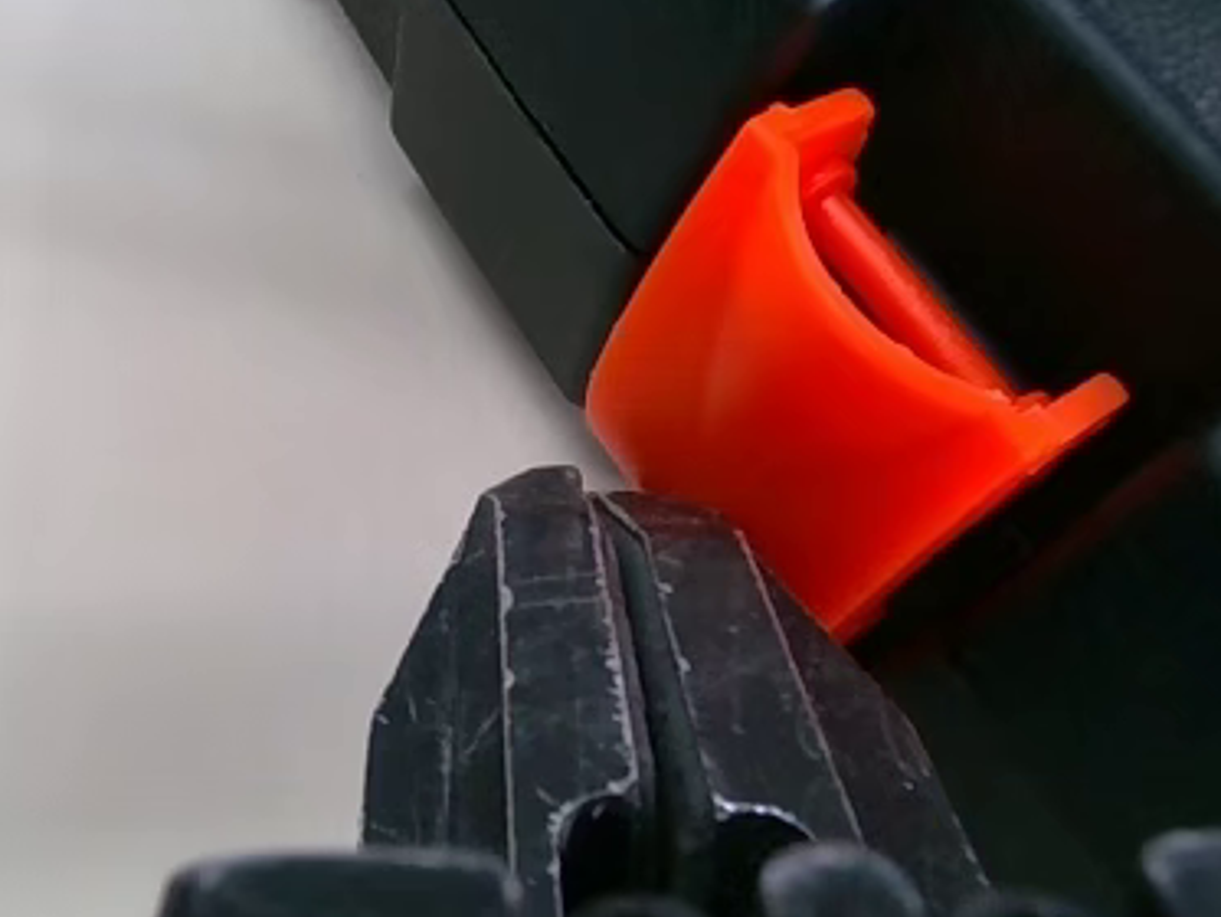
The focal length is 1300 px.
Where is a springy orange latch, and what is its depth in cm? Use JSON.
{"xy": [787, 381], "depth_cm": 8.0}
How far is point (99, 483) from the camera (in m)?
0.104
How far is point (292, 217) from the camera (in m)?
0.123
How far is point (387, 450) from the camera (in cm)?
11.0
